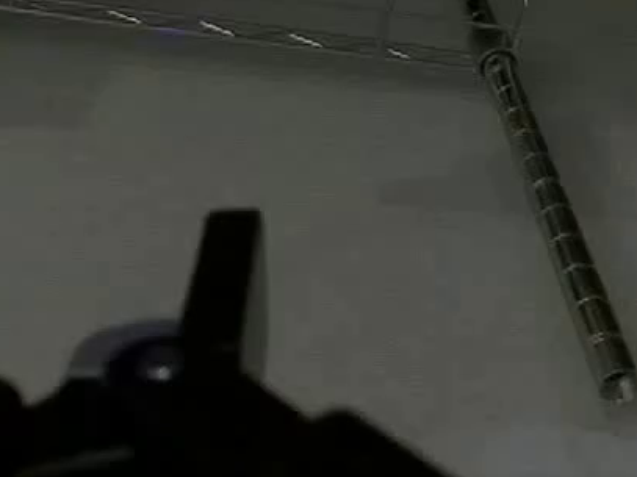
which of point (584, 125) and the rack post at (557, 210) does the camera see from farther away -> point (584, 125)
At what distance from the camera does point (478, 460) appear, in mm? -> 549 millimeters
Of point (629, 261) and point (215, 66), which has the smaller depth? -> point (629, 261)
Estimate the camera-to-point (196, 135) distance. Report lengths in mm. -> 718 millimeters
